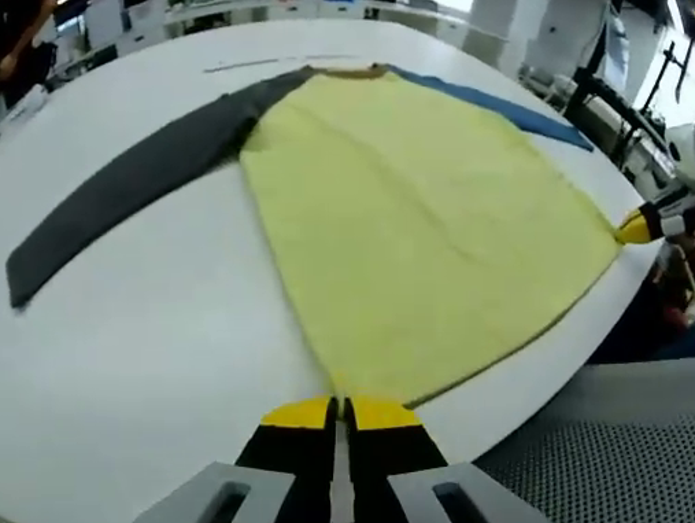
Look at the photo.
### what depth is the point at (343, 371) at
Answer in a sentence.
The distance between the lens and the point at (343, 371) is 137 millimetres.

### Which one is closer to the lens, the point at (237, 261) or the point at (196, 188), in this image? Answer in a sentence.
Between the point at (237, 261) and the point at (196, 188), the one closer to the camera is the point at (237, 261).

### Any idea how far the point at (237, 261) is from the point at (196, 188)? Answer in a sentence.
The direct distance between the point at (237, 261) and the point at (196, 188) works out to 87 millimetres.

